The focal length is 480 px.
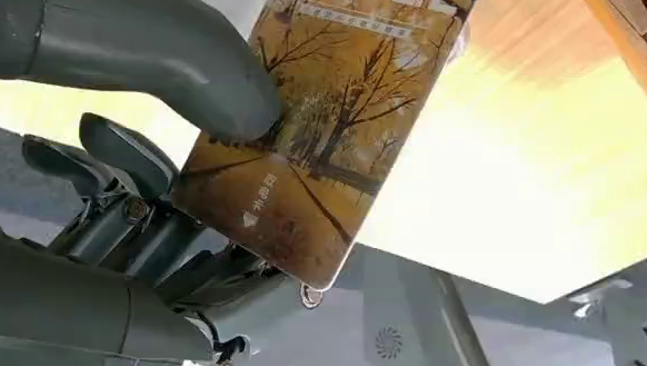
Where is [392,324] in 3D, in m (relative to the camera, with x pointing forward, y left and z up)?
(1.419, -0.198, -0.411)

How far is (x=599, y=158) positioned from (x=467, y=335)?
1702mm

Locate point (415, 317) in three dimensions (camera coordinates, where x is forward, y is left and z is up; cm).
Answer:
(139.3, -25.6, -38.2)

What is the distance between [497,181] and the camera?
0.338 m

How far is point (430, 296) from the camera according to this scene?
4.945 ft

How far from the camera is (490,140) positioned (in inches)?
11.70

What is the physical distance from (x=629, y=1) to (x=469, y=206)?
0.769ft

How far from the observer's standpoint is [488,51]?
0.787 feet

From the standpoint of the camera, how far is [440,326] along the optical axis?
4.758 feet

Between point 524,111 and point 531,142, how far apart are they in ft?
0.116

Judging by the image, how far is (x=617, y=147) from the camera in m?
0.341

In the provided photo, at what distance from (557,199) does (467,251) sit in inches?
3.15

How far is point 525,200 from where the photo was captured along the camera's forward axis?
0.369 m

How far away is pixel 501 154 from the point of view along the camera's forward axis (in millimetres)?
311

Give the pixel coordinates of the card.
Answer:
(341, 94)
